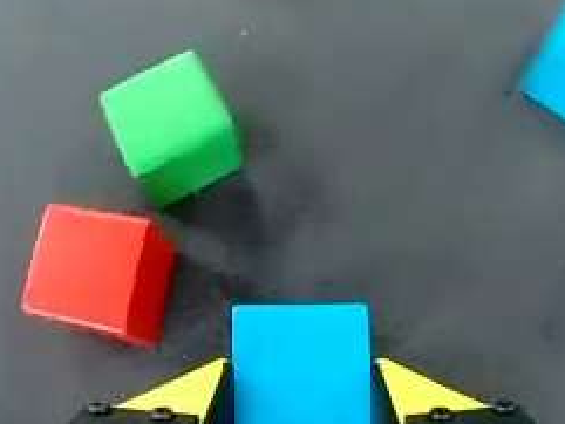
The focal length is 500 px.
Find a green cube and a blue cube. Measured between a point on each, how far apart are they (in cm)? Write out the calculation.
Green cube: pixel (167, 115), depth ≈ 12.8 cm
Blue cube: pixel (301, 357), depth ≈ 10.1 cm
Difference in the image plane ≈ 6.6 cm
Depth difference = 12.8 - 10.1 = 2.7 cm
Total distance = √(difference in the image plane² + depth difference²) = √(6.6² + 2.7²) = 7.1 cm
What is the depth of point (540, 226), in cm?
15.2
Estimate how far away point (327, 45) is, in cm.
17.5
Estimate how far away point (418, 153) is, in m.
0.160
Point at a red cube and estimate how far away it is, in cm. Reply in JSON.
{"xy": [99, 272], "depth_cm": 11.2}
